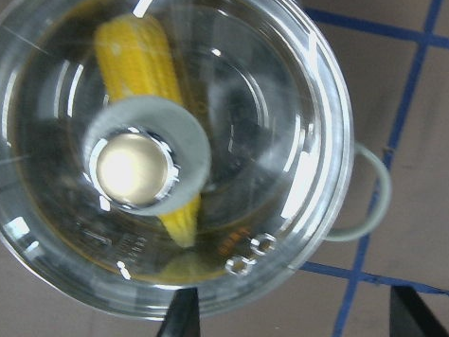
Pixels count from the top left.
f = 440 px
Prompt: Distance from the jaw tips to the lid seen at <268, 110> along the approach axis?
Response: 0.204 m.

